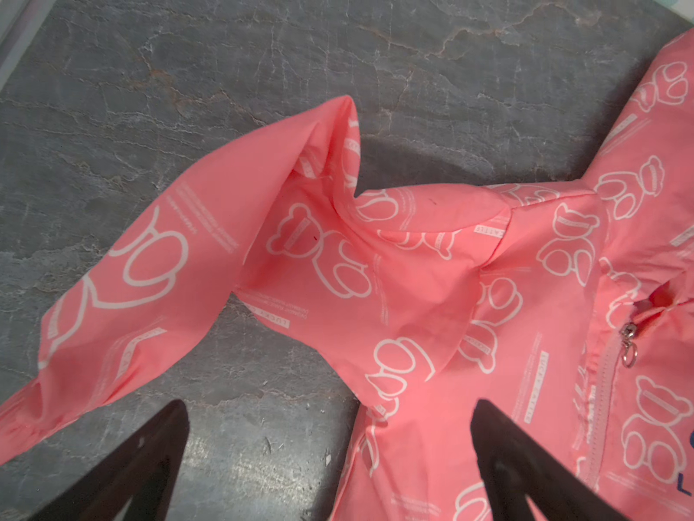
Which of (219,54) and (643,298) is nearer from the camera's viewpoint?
(219,54)

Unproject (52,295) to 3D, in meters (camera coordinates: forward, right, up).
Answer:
(0.178, -0.195, -0.022)

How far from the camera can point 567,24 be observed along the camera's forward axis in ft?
1.002

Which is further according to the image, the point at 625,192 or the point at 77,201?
the point at 625,192

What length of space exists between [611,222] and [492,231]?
0.127m

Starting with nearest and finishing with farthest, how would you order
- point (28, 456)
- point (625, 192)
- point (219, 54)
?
point (28, 456) < point (219, 54) < point (625, 192)

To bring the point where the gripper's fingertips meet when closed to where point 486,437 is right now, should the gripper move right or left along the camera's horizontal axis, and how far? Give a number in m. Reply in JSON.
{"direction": "right", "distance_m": 0.048}

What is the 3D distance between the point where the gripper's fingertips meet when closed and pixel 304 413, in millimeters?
127

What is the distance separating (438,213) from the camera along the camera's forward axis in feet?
0.632

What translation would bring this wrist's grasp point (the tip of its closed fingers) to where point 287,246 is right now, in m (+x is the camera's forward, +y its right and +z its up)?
(0.074, -0.028, 0.056)

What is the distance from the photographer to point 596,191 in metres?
0.237

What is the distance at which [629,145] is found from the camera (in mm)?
266

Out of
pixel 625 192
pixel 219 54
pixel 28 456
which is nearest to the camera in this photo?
pixel 28 456

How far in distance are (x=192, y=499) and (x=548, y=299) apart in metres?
0.265

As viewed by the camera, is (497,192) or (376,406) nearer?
(376,406)

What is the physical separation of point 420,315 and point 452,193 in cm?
7.8

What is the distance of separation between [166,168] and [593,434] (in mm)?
385

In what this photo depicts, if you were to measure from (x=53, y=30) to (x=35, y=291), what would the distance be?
0.582 ft

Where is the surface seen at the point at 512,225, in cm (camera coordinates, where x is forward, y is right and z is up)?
(21.3, 11.5, 2.3)

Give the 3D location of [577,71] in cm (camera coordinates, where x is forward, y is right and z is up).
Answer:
(30.1, 22.7, 17.5)

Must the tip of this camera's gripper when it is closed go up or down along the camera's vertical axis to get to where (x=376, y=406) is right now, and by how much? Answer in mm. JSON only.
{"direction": "down", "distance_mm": 33}

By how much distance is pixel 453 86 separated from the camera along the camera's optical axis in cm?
26.6

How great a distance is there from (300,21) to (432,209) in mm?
190

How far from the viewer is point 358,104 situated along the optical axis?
0.243 m

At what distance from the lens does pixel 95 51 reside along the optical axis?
0.198m

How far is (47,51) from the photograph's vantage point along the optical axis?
0.190 metres

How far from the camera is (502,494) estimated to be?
8.4cm
